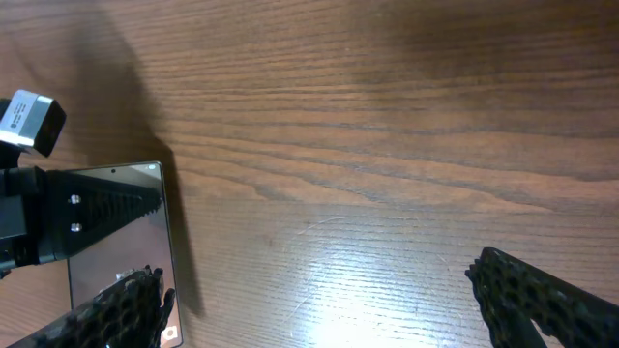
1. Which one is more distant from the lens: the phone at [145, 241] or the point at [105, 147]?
point at [105, 147]
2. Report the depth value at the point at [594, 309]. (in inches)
2.3
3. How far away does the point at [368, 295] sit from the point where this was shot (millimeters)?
236
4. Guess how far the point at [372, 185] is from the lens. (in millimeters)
234
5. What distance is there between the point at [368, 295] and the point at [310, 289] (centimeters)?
4.6
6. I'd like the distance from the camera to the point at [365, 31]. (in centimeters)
23.4
